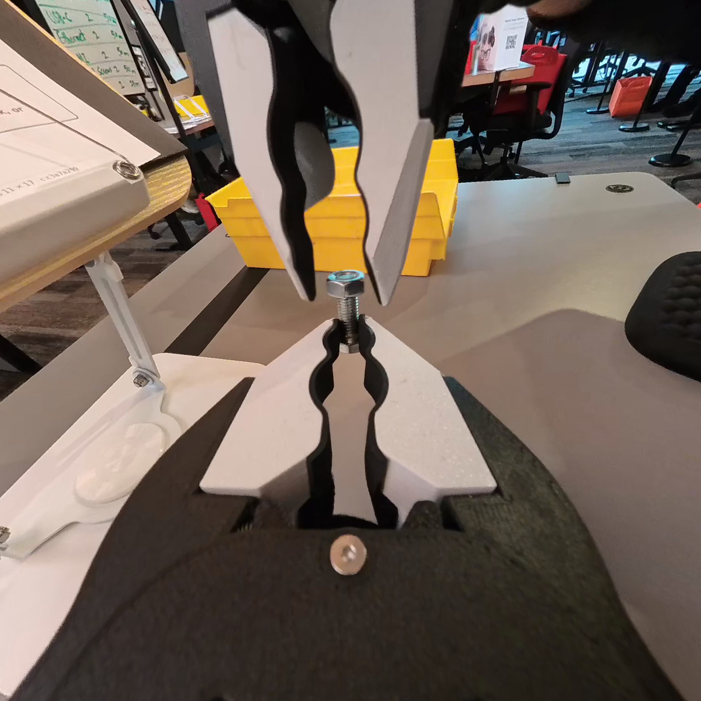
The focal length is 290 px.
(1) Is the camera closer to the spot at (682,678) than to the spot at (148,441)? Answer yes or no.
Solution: yes
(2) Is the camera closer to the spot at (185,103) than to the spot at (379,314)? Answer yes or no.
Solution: no
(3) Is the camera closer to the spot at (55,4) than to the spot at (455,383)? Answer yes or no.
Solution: no
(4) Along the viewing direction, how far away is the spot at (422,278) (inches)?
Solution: Around 14.3 inches.
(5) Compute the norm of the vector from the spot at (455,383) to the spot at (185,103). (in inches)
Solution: They're about 110.9 inches apart.
